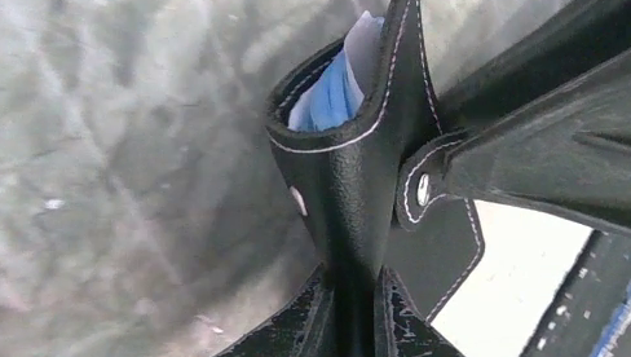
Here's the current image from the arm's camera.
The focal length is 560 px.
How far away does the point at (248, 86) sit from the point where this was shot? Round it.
14 centimeters
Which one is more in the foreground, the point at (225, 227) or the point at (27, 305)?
The point at (27, 305)
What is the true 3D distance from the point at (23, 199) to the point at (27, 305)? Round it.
2 centimeters
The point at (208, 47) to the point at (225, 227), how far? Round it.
4 centimeters
